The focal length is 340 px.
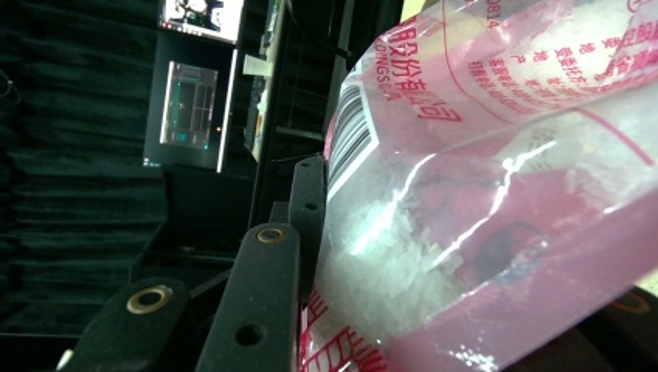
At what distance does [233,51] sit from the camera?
1.53 meters

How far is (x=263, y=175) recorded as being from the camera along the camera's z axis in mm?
1124

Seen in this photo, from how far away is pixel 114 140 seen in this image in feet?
5.70

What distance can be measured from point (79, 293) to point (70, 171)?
0.66 m

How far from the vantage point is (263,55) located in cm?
144.1

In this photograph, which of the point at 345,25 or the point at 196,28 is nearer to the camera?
the point at 345,25

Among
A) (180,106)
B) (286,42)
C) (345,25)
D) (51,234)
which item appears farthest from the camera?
(51,234)

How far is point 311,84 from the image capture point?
1790 mm

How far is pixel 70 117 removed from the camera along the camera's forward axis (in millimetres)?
1678

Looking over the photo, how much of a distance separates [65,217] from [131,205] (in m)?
0.32

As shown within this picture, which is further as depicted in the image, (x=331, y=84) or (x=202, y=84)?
(x=331, y=84)

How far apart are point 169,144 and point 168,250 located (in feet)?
1.64

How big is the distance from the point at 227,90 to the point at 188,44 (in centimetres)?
25.7

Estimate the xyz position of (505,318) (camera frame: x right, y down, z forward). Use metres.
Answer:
(0.029, 0.022, 0.054)

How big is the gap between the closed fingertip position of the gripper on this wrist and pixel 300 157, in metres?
1.65

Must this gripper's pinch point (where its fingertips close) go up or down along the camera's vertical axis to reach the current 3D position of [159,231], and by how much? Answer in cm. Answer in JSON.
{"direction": "down", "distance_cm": 22.3}

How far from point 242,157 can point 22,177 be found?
44.03 inches

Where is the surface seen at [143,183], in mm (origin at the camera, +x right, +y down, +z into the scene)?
(-987, -9, 1797)

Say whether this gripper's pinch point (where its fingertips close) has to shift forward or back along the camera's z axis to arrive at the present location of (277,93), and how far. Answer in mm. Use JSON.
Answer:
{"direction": "forward", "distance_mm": 1014}

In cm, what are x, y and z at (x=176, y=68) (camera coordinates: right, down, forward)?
(-67.2, -51.8, 148.6)

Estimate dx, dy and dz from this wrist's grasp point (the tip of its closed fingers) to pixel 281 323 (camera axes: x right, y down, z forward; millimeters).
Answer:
(-18, 16, -58)

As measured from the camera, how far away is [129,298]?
0.197 feet

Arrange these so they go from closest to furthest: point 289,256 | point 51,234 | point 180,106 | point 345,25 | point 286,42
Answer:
1. point 289,256
2. point 286,42
3. point 345,25
4. point 180,106
5. point 51,234

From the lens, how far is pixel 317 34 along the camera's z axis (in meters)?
1.14

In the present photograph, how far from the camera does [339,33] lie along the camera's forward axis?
1.28m

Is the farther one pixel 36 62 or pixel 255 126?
pixel 36 62

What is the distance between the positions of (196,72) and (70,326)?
1.52 meters
